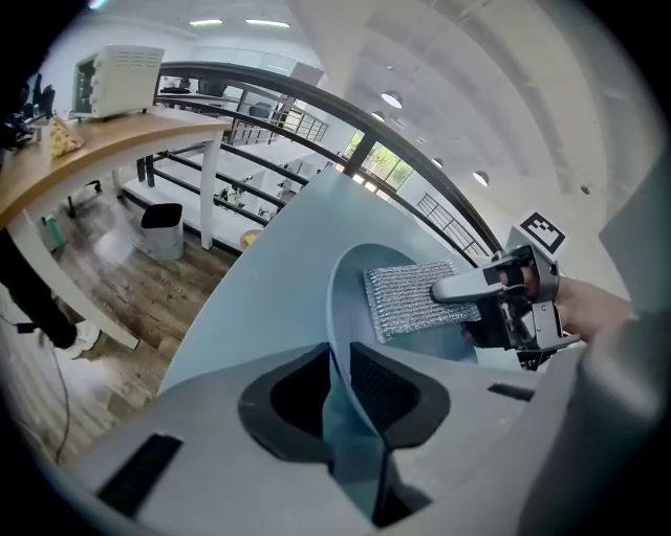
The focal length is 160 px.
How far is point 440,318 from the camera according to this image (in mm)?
152

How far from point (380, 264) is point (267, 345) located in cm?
16.1

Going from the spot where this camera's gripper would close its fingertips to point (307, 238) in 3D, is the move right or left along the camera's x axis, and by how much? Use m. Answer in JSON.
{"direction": "left", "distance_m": 0.048}

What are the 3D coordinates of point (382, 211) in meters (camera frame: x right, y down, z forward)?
(0.144, -0.177, 0.487)

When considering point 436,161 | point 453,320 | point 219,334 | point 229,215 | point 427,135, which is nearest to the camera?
point 219,334

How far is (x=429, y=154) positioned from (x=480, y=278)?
24.930 ft

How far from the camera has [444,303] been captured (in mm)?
156

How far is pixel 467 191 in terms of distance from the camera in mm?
5003

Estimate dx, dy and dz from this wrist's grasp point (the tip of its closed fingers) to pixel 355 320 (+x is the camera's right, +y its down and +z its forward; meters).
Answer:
(0.010, 0.001, 0.041)

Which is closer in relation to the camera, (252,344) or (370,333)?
(252,344)

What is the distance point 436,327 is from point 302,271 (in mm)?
160

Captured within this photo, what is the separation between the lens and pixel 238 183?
2.521 ft

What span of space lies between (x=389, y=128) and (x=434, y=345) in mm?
788

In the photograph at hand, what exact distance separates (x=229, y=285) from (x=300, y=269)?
0.241 feet

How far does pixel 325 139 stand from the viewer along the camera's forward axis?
5.599 meters

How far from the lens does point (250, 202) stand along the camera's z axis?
2.818 meters

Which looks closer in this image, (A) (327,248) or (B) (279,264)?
(B) (279,264)

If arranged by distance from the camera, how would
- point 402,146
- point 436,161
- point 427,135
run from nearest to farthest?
point 402,146, point 427,135, point 436,161

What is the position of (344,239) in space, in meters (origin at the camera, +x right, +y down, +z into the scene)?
(0.011, -0.044, 0.254)

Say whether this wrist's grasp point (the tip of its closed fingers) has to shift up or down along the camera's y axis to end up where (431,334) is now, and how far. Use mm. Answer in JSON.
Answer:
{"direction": "down", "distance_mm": 38}

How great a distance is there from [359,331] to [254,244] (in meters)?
0.142

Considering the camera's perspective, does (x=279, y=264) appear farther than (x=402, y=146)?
No

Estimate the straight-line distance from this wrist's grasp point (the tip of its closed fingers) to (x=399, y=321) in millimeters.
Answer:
77

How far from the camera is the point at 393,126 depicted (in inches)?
182.35

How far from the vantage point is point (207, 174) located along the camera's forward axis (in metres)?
0.551

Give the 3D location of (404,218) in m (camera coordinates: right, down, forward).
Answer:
(0.273, -0.198, 0.607)

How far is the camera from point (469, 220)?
0.750 meters
